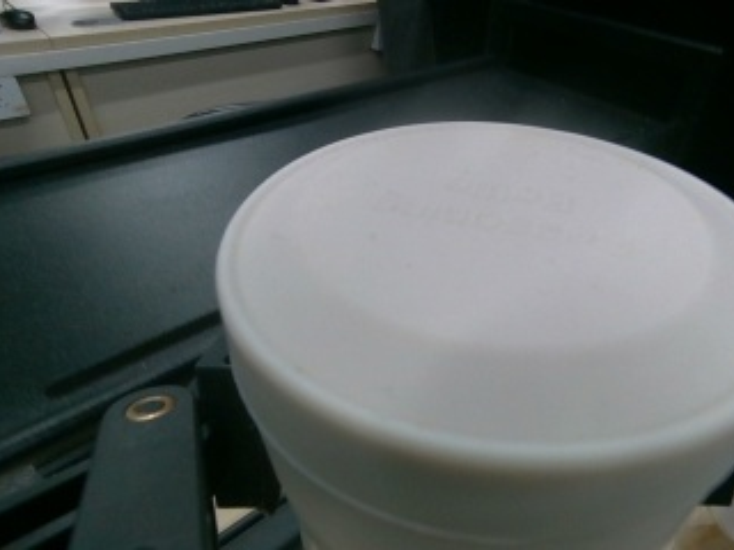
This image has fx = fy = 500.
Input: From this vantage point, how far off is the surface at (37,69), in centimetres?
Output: 135.6 centimetres
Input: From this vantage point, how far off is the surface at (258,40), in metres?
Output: 1.657 metres
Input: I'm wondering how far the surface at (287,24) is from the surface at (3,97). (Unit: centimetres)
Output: 85.0 centimetres
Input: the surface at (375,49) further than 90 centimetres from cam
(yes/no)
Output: yes
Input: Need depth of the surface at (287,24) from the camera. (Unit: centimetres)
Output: 169.7 centimetres
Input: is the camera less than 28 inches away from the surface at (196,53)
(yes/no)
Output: no
